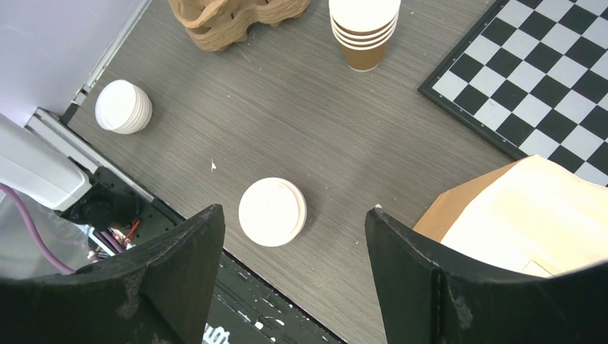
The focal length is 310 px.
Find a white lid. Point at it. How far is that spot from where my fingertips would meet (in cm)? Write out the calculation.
Where the fingertips would meet: pixel (293, 213), depth ≈ 14.9 cm
White lid: pixel (273, 203), depth ≈ 39.3 cm
Ahead = object depth - fingertip depth = 39.3 - 14.9 = 24.4 cm
Right of the fingertips ≈ -3.1 cm
Down from the fingertips ≈ 1.7 cm
Distance = √(ahead² + right² + down²) = √(24.4² + (-3.1)² + 1.7²) = 24.7 cm
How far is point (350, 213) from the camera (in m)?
0.47
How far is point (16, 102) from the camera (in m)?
0.60
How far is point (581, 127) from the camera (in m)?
0.41
